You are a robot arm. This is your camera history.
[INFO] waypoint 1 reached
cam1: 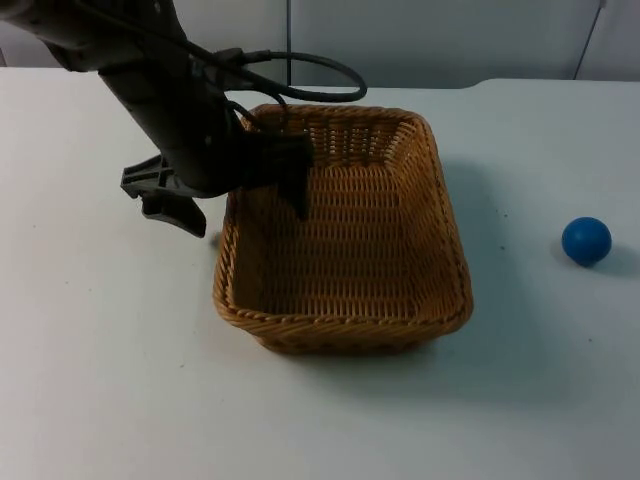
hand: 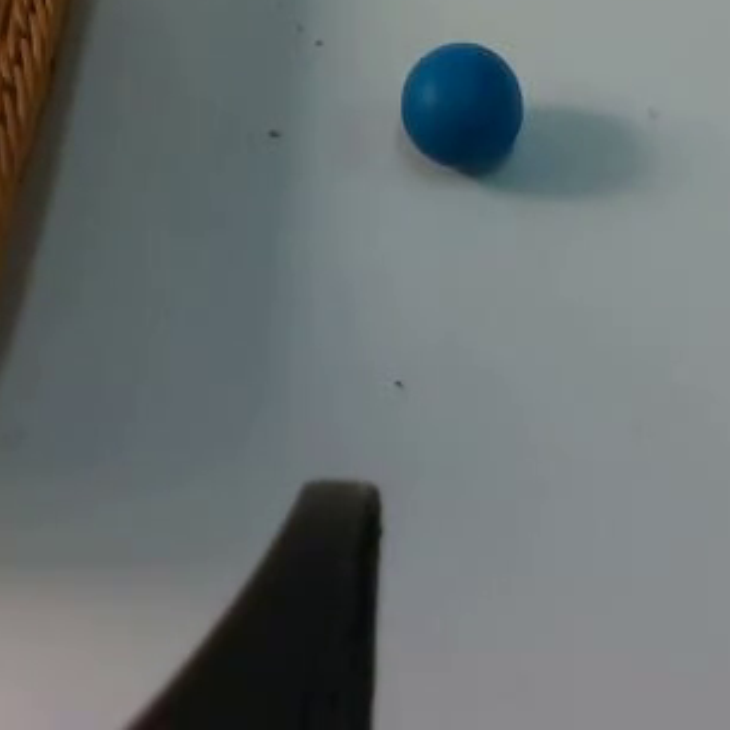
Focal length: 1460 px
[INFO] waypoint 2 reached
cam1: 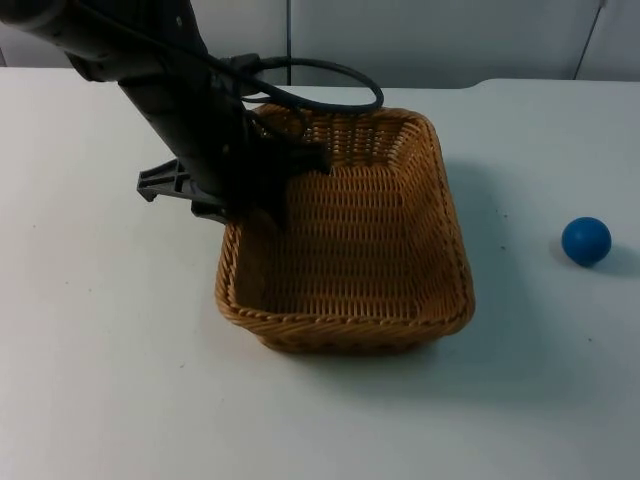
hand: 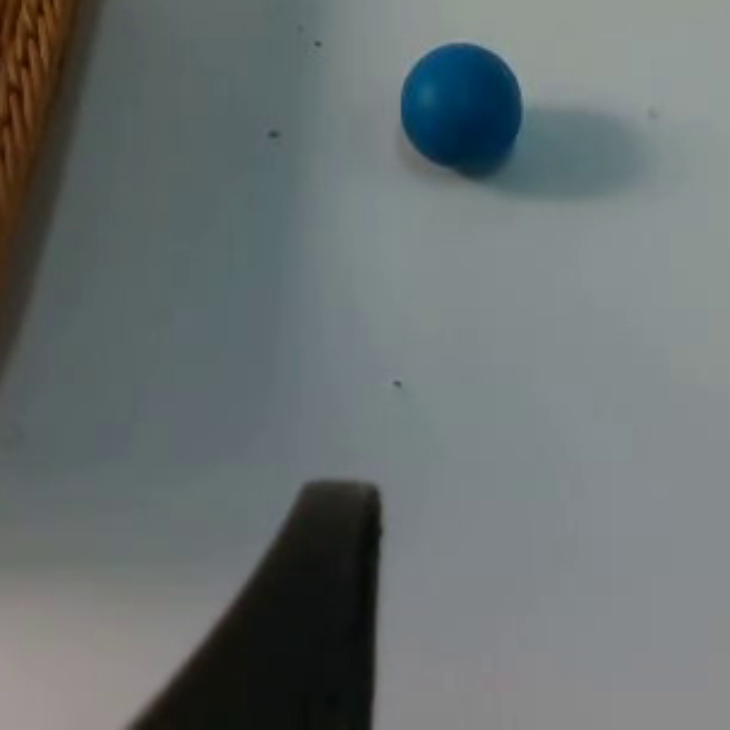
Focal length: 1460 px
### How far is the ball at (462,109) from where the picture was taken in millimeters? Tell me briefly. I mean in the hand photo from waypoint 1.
Depth: 464mm.

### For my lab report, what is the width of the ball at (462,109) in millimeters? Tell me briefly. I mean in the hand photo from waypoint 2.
Around 39mm, I'd say.

